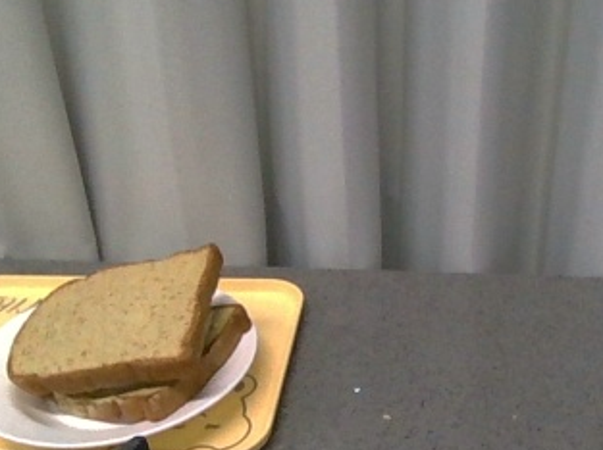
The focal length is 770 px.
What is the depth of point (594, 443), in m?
0.52
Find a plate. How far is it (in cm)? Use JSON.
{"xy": [6, 410], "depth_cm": 51.3}
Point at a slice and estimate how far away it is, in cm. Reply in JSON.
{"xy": [126, 325], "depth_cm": 50.9}
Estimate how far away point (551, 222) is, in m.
0.74
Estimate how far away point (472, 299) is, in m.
0.69
